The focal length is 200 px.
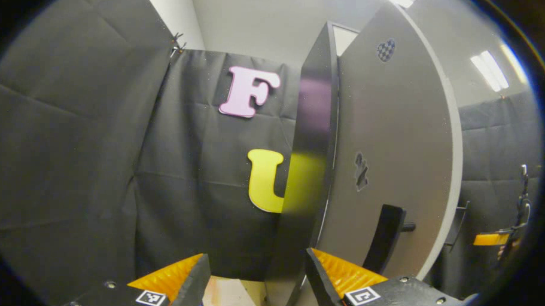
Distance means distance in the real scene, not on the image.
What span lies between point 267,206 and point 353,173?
2.186 ft

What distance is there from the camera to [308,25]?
5.927 feet

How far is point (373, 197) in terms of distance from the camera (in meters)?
0.24

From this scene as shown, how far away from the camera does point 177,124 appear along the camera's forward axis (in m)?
0.88

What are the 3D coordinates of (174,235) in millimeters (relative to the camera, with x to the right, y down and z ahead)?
(-473, 464, 773)

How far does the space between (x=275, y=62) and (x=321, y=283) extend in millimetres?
1242

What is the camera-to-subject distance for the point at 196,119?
2.984ft

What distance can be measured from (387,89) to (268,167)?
2.468 feet

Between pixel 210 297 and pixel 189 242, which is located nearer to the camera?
pixel 210 297

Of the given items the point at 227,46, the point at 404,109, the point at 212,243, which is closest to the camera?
the point at 404,109

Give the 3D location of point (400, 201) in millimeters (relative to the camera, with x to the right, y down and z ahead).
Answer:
(154, 63, 183)

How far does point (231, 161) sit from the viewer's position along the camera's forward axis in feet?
3.00

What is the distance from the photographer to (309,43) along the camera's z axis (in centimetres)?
215.8

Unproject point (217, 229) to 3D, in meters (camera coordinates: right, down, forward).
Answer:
(-0.261, 0.424, 0.835)

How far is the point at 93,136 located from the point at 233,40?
2.44 meters

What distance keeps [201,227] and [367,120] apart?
86.8cm

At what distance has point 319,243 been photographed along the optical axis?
349mm

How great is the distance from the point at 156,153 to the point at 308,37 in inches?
92.66

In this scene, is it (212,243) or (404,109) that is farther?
(212,243)

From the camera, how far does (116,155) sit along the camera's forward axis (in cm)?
61.8

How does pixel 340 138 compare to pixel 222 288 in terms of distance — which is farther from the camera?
pixel 222 288

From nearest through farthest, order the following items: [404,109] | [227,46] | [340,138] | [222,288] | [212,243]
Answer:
[404,109], [340,138], [222,288], [212,243], [227,46]

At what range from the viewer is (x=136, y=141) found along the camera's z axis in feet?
2.48
